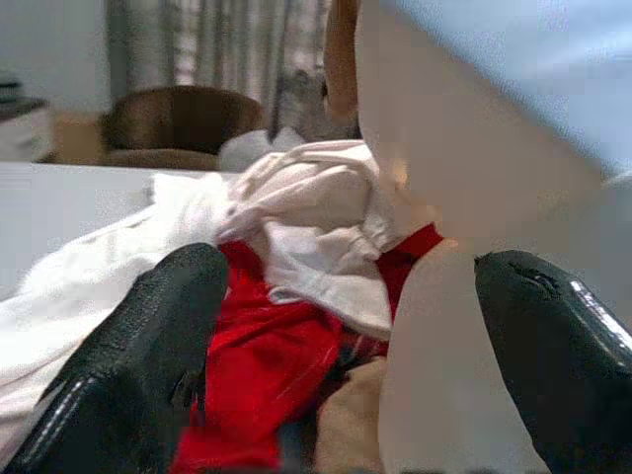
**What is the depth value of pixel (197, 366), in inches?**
Estimated at 3.1 inches.

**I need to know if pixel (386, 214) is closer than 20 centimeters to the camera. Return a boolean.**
False

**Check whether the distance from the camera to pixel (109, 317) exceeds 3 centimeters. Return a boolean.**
True

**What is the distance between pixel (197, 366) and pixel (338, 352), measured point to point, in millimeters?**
Around 186 millimeters.

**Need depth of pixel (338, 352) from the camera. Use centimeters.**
The camera is 25.5 centimeters from pixel (338, 352).

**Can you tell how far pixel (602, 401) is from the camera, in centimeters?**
Pixel (602, 401) sits about 6.2 centimeters away.

